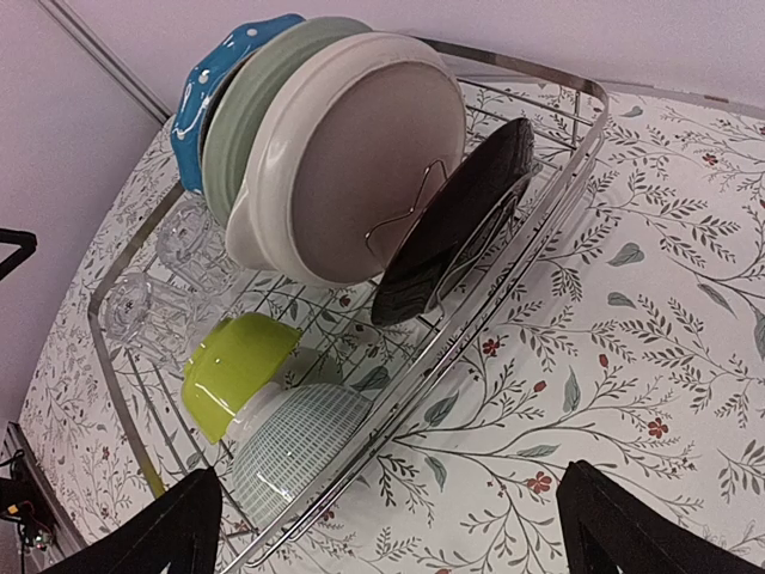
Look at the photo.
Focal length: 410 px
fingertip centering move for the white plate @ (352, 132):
left: 1.8 centimeters, then up: 7.2 centimeters
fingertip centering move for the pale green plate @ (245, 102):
left: 8.4 centimeters, then up: 9.3 centimeters
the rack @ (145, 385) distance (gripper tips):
43.8 centimeters
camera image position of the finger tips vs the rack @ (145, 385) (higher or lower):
lower
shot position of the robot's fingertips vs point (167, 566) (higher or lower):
higher
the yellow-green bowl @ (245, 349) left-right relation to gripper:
left
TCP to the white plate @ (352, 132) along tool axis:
16.6 centimeters
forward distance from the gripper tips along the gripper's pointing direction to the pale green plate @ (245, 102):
18.5 centimeters
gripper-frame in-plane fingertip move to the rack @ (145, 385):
left: 28.4 centimeters, then down: 19.9 centimeters
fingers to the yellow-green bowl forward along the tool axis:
15.3 centimeters
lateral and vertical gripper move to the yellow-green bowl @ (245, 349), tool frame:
left: 9.2 centimeters, then down: 6.1 centimeters
